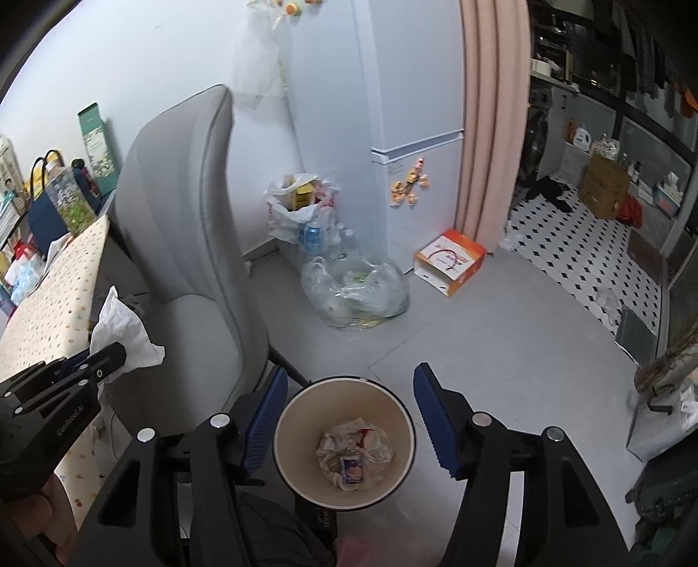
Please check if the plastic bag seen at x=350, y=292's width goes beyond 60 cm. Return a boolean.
False
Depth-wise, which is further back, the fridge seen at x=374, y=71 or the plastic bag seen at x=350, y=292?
The plastic bag
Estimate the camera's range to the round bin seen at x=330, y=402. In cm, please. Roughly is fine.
53 cm
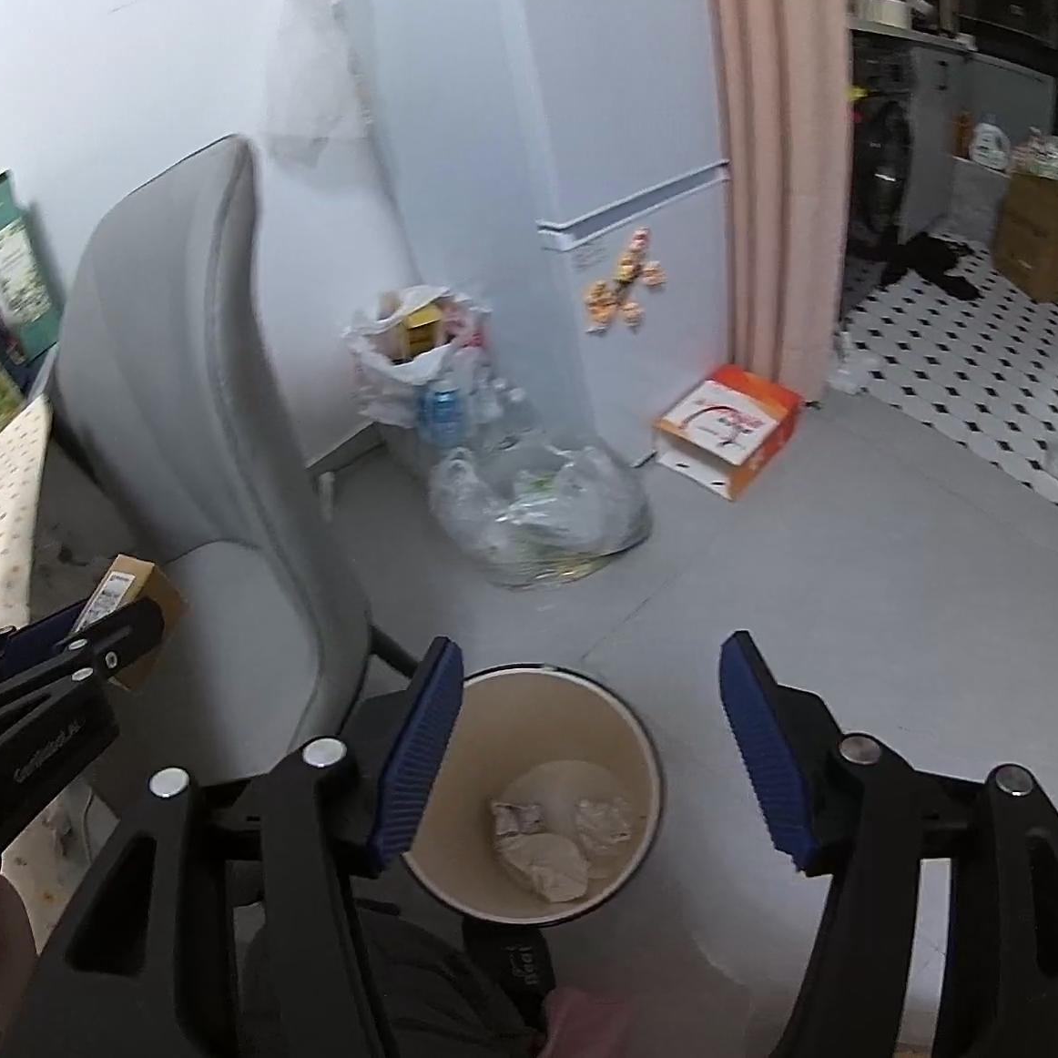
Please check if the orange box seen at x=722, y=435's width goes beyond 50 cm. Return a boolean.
False
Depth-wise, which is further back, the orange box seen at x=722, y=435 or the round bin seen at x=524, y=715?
The orange box
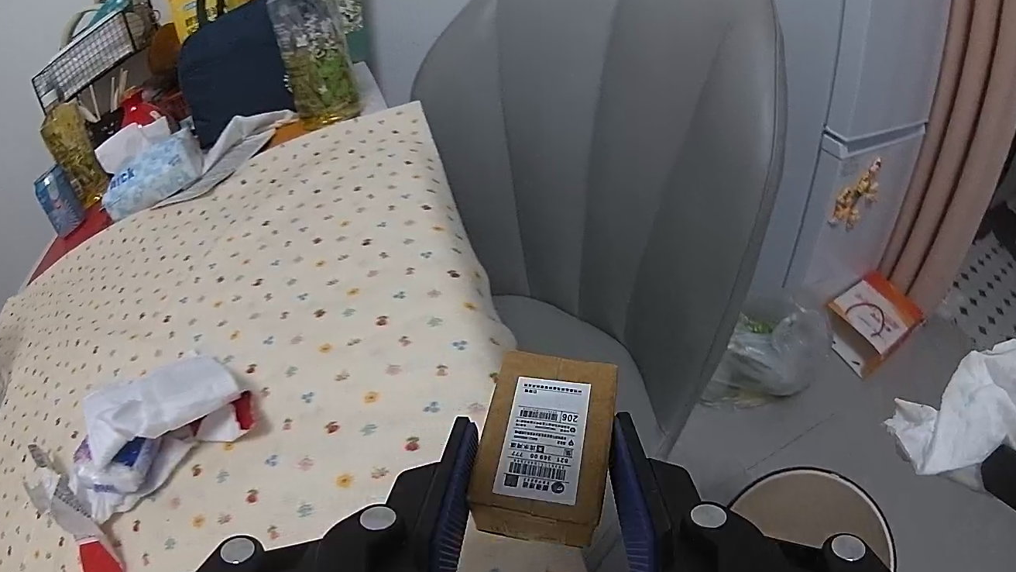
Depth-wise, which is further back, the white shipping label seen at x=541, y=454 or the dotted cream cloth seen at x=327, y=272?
The dotted cream cloth
